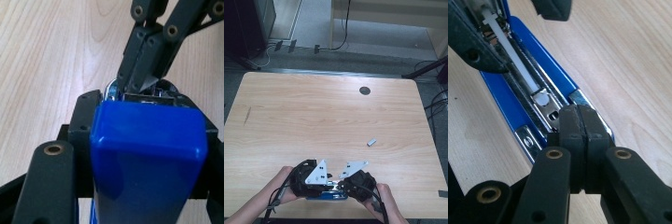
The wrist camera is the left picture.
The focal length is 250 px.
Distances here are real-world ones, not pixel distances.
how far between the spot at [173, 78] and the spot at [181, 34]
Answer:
Looks like 8.7 cm.
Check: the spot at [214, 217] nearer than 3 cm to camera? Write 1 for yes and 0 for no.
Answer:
0
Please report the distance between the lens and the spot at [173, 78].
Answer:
19.9 cm.
